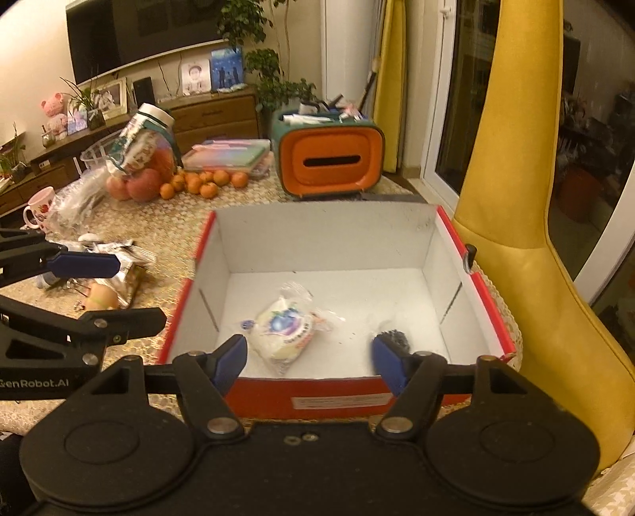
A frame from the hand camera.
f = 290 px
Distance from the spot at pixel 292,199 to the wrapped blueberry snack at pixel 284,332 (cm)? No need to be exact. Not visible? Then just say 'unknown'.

Looks like 33 centimetres.

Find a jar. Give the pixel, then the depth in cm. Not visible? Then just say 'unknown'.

145,135, 50 centimetres

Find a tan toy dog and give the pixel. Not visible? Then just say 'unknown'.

unknown

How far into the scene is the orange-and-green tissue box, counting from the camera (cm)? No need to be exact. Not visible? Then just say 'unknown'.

Estimated at 48 centimetres.

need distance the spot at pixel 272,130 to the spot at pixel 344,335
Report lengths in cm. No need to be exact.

Somewhere around 40 centimetres.

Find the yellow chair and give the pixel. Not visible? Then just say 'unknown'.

524,238

